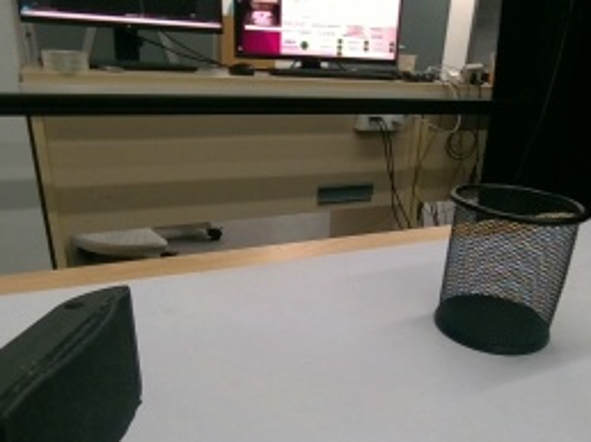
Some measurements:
<question>Length of the cup at (514,223)?
A) 0.068 m
B) 0.124 m
C) 0.417 m
D) 0.228 m</question>
<answer>B)</answer>
<question>The cup at (514,223) less wide than 0.032 m?
A) Yes
B) No</question>
<answer>B)</answer>
